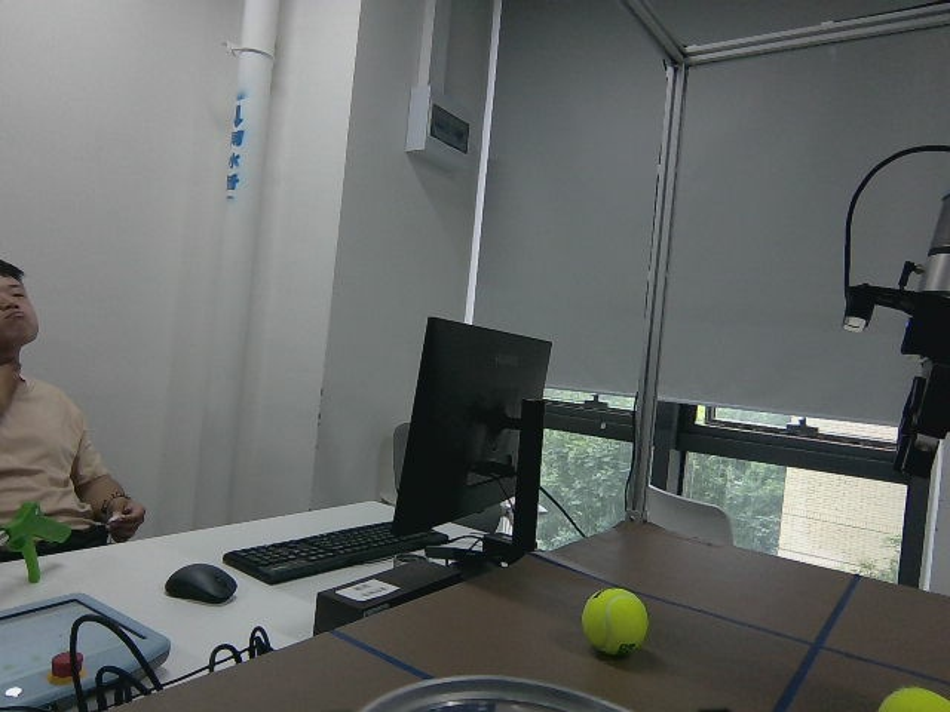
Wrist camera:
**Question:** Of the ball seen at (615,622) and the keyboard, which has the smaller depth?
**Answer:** The ball.

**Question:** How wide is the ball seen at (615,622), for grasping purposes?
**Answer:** 6.8 cm.

